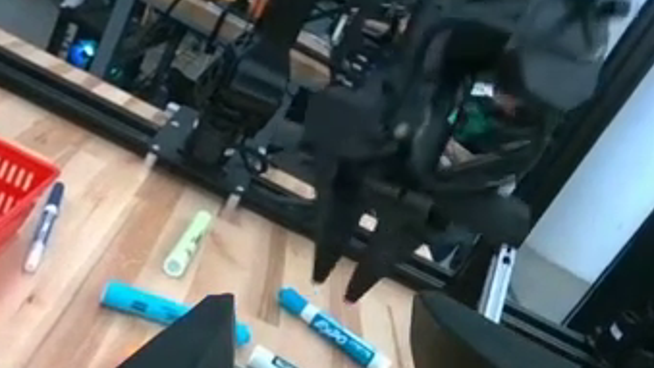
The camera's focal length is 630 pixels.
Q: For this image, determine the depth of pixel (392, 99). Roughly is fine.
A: 370mm
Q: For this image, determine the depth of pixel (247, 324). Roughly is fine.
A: 530mm
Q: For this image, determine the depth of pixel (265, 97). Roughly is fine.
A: 683mm
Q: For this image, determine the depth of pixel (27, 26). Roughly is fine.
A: 3333mm
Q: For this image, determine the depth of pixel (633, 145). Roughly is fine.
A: 3617mm
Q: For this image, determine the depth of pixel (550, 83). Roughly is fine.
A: 345mm
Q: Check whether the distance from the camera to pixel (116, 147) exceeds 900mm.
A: nope
